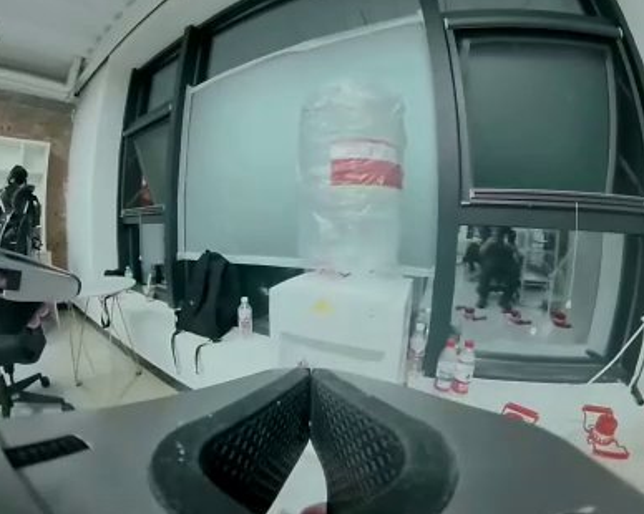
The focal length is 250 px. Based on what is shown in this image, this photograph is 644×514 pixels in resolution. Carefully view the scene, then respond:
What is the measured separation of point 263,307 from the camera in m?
1.463

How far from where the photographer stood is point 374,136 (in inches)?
18.87

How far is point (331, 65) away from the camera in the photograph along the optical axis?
1075 mm

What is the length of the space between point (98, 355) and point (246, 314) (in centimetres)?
140.3

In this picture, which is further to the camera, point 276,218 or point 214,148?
point 214,148

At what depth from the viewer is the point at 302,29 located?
1.166 metres

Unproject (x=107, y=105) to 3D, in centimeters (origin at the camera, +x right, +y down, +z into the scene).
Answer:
(-198.3, -139.6, 164.3)

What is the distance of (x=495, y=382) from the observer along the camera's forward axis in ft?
2.799

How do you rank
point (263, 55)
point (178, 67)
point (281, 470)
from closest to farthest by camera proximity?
1. point (281, 470)
2. point (263, 55)
3. point (178, 67)

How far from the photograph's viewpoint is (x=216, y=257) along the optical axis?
4.350ft

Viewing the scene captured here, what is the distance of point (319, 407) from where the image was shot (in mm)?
97

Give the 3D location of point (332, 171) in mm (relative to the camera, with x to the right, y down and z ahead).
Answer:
(23, -177, 504)

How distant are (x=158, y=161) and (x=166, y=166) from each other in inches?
11.03

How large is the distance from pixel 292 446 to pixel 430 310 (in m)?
0.976

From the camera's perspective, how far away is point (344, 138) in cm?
48.5

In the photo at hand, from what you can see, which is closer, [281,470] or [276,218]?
[281,470]

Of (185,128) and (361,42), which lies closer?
(361,42)

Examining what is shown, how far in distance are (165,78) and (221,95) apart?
0.986m

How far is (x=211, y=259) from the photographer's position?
52.83 inches

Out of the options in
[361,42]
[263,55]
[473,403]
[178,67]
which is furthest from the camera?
[178,67]

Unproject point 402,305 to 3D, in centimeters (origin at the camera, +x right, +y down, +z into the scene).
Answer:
(15.0, 9.2, 45.6)

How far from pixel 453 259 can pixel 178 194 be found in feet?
5.680

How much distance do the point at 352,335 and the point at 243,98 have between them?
4.861 feet
